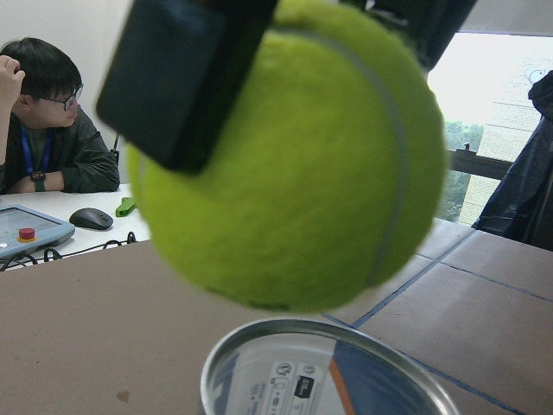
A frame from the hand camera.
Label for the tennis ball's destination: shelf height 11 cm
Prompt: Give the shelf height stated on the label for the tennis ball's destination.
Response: 11 cm

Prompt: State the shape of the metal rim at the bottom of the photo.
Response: Round, like a circle

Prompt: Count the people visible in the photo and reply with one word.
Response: One

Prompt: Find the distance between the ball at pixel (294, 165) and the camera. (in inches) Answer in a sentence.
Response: It's 3.2 inches away.

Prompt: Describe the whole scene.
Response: A gripper holds a yellow-green tennis ball above a round metal-rimmed object on a brown surface. At the left, a person wearing glasses sits at a white table with a computer mouse and a device with a red button. A window lets in bright light at the right.

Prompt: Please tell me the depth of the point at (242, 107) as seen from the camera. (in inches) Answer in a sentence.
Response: The point at (242, 107) sits about 3.2 inches away.

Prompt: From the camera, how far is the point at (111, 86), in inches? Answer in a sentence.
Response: I'd say 3.1 inches.

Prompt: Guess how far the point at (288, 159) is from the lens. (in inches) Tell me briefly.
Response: Somewhere near 3.2 inches.

